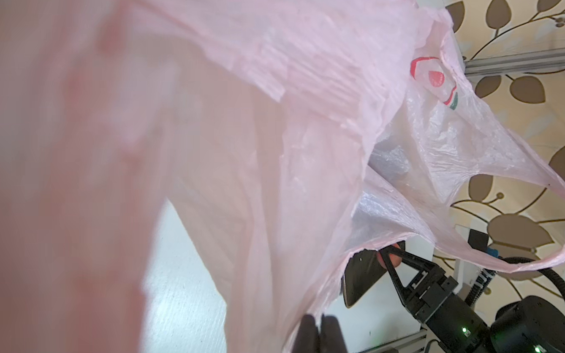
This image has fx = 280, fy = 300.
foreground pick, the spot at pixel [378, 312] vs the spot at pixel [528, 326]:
The spot at pixel [528, 326]
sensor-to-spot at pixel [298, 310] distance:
102mm
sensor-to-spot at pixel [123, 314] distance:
220mm
